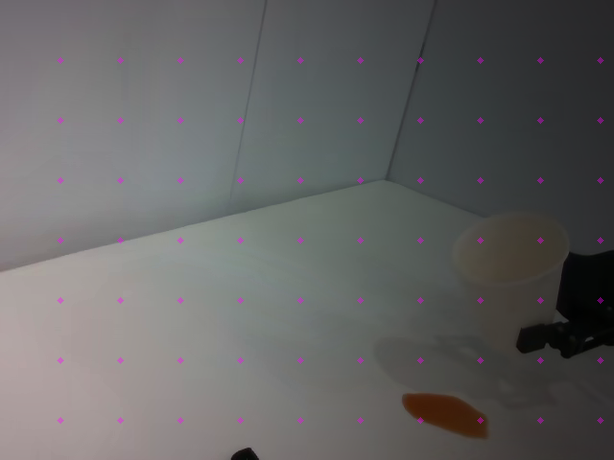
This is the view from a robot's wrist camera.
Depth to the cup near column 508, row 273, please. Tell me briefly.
Depth: 42.0 cm.
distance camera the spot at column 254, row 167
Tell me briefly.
It's 68.0 cm away.
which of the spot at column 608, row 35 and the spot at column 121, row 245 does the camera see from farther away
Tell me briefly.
the spot at column 608, row 35
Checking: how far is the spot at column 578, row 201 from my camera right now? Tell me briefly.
That's 80.9 cm.
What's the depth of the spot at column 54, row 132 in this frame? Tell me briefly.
Approximately 46.1 cm.
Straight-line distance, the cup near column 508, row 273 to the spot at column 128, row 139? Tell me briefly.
About 33.6 cm.
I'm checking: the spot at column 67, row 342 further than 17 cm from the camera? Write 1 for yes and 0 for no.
1
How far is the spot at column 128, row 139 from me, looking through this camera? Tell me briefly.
Depth: 51.9 cm.
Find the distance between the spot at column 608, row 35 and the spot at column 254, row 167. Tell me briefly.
It comes to 48.2 cm.
